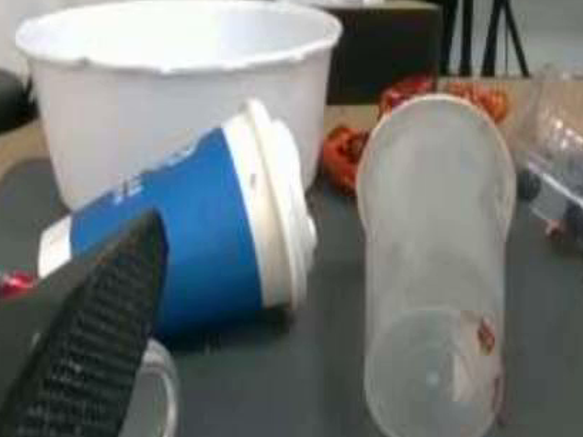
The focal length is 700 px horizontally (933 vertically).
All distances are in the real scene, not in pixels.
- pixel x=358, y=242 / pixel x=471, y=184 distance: 5.3 inches
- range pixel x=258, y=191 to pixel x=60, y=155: 7.6 inches
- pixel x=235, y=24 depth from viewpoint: 24.1 inches
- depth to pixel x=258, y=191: 13.4 inches
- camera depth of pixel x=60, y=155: 18.8 inches
